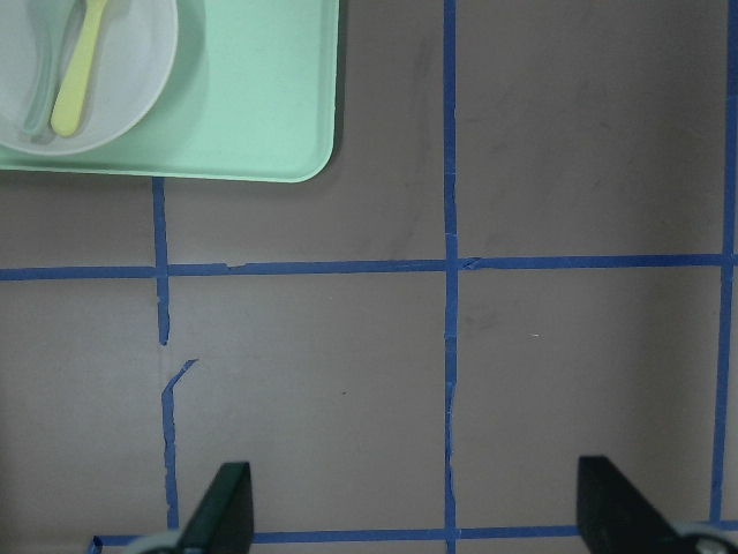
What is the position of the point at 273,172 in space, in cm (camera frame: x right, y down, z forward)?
(-8.0, -8.8, 44.1)

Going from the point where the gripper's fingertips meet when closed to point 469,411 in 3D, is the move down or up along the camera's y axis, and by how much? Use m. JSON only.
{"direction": "down", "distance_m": 0.057}

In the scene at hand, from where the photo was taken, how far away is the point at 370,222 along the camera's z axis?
447 mm

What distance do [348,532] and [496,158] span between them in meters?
0.347

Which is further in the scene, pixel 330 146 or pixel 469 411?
pixel 469 411

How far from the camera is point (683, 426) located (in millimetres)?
466

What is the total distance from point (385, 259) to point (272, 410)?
0.162m

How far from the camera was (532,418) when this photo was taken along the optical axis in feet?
1.523

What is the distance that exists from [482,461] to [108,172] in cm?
39.6

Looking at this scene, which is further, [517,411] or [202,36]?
[517,411]

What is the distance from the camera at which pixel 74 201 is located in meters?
0.442

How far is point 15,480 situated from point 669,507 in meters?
0.573

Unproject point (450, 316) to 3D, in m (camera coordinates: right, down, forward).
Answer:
(0.068, 0.032, 0.455)

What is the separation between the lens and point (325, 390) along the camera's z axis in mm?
459

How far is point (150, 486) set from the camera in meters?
0.463

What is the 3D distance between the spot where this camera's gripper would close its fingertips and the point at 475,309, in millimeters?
306

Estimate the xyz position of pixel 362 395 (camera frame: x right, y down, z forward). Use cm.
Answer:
(-0.7, 10.0, 46.0)

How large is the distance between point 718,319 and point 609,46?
24.8 cm

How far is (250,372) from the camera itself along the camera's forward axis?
45.7cm

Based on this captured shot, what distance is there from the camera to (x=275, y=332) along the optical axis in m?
0.454

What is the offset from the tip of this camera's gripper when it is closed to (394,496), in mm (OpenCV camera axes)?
(9, 133, 308)

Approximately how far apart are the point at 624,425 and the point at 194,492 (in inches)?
14.91

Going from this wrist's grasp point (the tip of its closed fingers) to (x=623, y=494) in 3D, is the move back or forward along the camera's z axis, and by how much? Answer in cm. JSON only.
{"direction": "back", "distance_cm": 3.8}

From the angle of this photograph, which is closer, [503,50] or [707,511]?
[503,50]

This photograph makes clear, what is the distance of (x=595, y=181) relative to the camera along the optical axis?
1.466 ft
